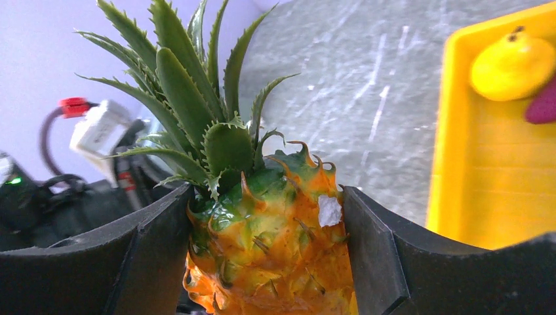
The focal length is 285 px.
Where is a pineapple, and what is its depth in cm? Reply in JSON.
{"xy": [269, 230], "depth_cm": 11.3}
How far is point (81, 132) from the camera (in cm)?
23.7
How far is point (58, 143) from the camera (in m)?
0.619
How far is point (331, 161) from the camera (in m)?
0.502
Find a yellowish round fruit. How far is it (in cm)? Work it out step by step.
Position in the image: (511, 66)
Edge pixels: (492, 42), (534, 92)
Span in the image = √((534 - 492)² + (92 - 42)²) = 65 px
Actual span ≈ 7.0 cm
Distance from the camera = focal length · actual span / span in the image = 285 · 7.0 / 65 = 30.7 cm
